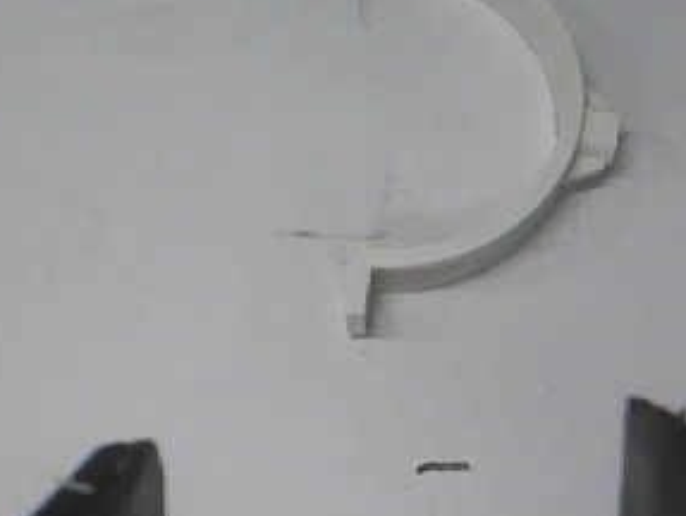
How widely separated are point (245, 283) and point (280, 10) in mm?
99

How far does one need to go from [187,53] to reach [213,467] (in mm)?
139

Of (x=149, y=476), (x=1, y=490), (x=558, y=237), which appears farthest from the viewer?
(x=558, y=237)

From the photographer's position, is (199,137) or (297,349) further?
(199,137)

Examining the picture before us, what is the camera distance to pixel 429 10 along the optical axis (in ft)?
1.304

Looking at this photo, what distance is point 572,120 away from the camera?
1.183ft

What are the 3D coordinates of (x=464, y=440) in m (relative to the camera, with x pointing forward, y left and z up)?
(0.341, -0.035, -0.053)

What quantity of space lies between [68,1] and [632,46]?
0.192m

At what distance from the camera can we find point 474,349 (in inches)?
13.85

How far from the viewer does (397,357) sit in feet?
1.153

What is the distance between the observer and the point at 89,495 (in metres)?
0.101

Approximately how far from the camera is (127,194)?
1.225ft

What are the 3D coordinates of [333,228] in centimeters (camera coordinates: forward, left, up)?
(36.8, 0.3, 0.9)

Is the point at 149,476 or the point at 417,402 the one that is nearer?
the point at 149,476

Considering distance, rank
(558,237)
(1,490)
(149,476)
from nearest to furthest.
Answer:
(149,476), (1,490), (558,237)

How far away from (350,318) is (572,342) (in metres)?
0.067

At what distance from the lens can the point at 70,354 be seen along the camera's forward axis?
13.94 inches

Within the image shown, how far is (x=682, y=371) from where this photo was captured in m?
0.347

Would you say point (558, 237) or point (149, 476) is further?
point (558, 237)

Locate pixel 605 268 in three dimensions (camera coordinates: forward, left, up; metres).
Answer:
(0.361, -0.081, -0.003)

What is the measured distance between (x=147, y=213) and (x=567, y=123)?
134 millimetres

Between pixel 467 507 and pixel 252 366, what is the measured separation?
7.5cm

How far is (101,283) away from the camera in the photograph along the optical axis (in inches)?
14.27
